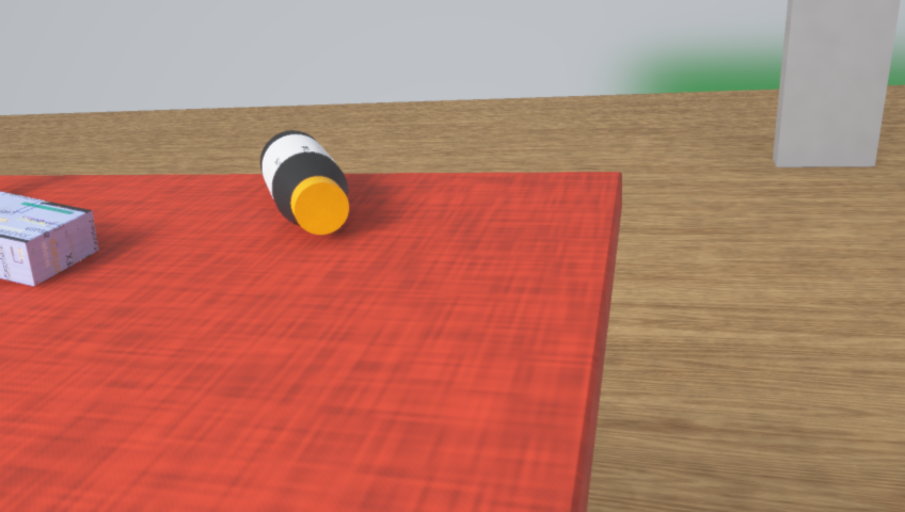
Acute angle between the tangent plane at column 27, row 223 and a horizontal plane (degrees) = 9
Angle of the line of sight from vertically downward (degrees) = 67
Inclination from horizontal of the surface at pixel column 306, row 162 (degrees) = 22
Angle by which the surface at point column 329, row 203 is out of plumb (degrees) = 0
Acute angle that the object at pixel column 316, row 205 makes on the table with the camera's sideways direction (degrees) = 70
